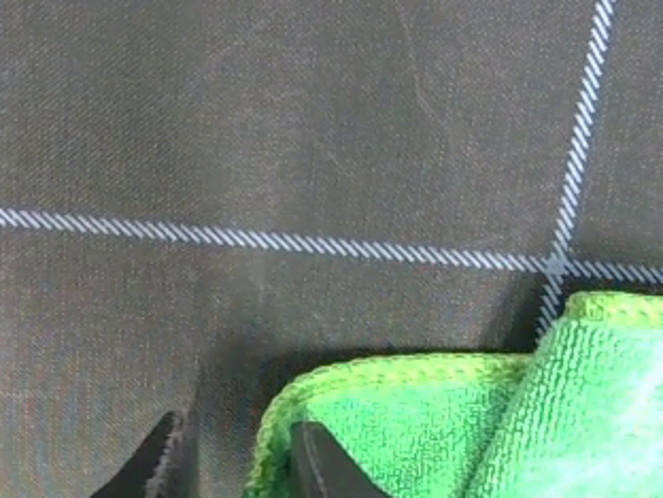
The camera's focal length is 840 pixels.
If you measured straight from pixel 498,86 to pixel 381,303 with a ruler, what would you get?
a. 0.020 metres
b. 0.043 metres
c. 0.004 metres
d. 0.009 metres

b. 0.043 metres

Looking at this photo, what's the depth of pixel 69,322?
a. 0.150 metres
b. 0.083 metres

a. 0.150 metres

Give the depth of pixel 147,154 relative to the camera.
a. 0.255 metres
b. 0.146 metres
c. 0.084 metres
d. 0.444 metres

b. 0.146 metres

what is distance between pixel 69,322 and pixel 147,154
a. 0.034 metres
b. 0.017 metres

a. 0.034 metres

